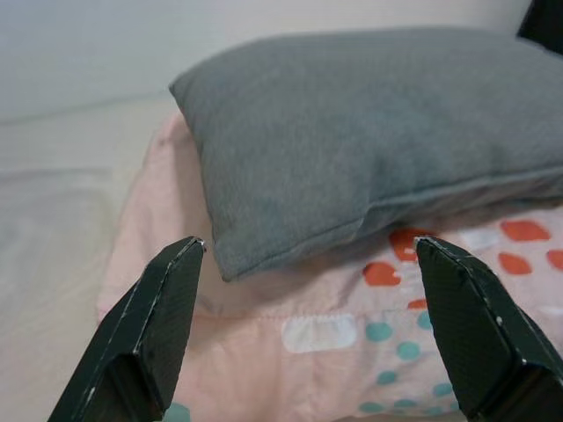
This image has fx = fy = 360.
Where along the depth axis is pixel (425,384), counting from the camera?
around 22.3cm
Where along the depth axis is pixel (512,106), counting from the camera?
around 24.0cm
Where along the depth axis is pixel (434,75), counting from the camera?
around 25.1cm
